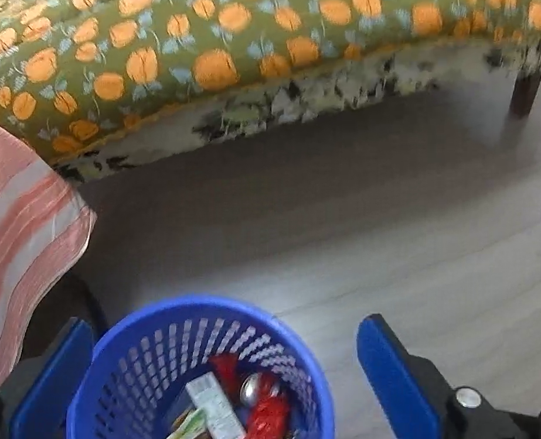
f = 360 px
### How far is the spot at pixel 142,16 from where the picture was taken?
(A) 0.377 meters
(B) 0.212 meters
(A)

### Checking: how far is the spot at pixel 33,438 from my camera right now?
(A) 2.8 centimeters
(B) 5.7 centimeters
(B)

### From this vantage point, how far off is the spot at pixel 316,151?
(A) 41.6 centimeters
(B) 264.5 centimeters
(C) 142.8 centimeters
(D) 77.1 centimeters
(D)

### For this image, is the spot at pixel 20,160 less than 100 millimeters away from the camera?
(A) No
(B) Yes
(A)

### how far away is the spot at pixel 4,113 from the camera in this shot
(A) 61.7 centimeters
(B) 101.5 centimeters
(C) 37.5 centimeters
(C)

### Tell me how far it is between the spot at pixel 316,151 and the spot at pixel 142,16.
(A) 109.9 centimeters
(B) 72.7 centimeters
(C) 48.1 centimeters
(C)

